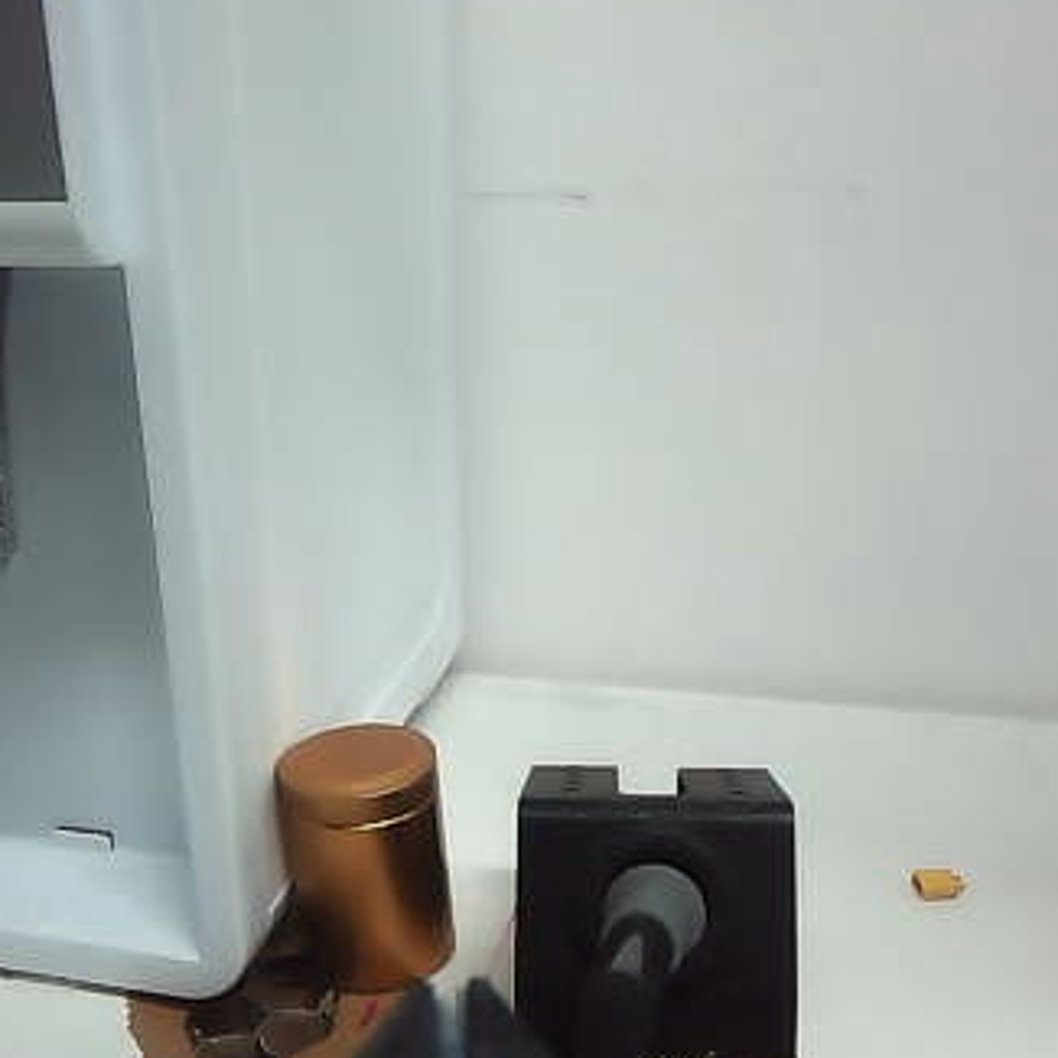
What would a ruler say the small copper-brown cylinder located at (356, 789) is, lengthwise?
76 mm
The small copper-brown cylinder located at (356, 789): how wide?
45 mm
how far away is the small copper-brown cylinder located at (356, 789) from the camera in this shot
409 mm
